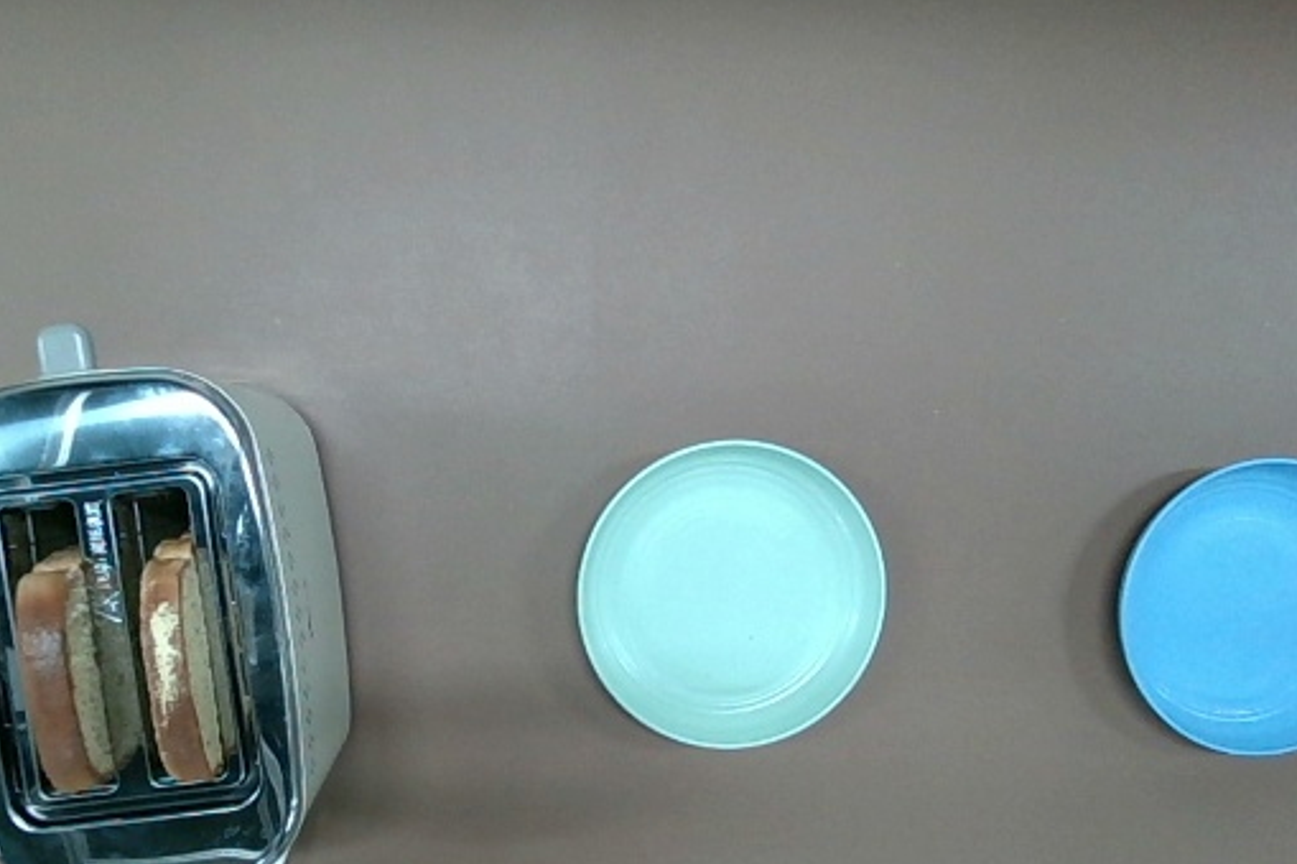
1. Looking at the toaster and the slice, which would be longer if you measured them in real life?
The toaster.
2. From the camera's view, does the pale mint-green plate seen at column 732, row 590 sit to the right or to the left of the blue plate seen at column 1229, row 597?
Left.
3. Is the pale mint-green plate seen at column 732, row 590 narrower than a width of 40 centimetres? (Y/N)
Y.
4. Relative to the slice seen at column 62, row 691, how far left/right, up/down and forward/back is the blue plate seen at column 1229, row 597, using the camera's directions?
Right by 66.6 centimetres, up by 2.3 centimetres, forward by 24.2 centimetres.
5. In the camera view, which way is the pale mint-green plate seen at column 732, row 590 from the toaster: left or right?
Right.
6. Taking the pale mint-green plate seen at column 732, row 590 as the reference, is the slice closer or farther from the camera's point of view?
Closer.
